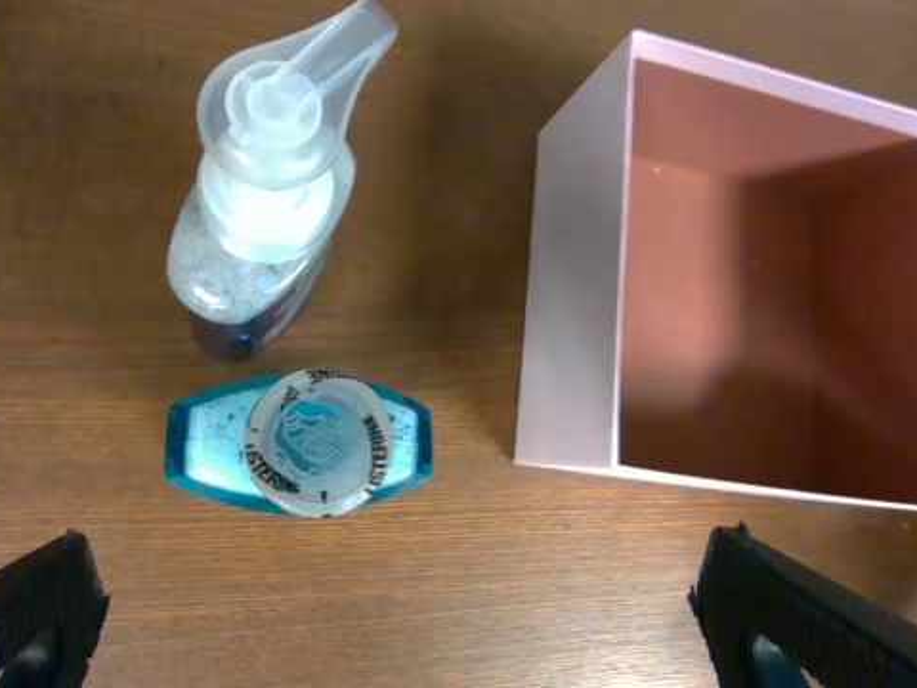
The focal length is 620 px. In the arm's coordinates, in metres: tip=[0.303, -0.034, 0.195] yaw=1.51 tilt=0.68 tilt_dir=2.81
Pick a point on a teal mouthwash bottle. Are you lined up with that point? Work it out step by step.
Teal mouthwash bottle: pixel (300, 444)
Going straight down, the gripper lands at: (308, 500)
Gap right in the picture ≈ -0.013 m
Gap up in the picture ≈ 0.020 m
Picture right, in the arm's axes = (cos(yaw), sin(yaw)) = (cos(1.51), sin(1.51)) = (0.061, 0.998)
Picture up, in the arm's axes = (-sin(yaw), cos(yaw)) = (-0.998, 0.061)
Move = gap right · picture right + gap up · picture up = -0.013 · (0.061, 0.998) + 0.020 · (-0.998, 0.061) = (-0.021, -0.012) m
Goal = tip + move = (0.303, -0.034) + (-0.021, -0.012) = (0.282, -0.046) m
Distance to move = √((-0.021)² + (-0.012)²) = 0.024 m
Lined up (within 0.02 m)? 0.024 ≥ 0.02, so no
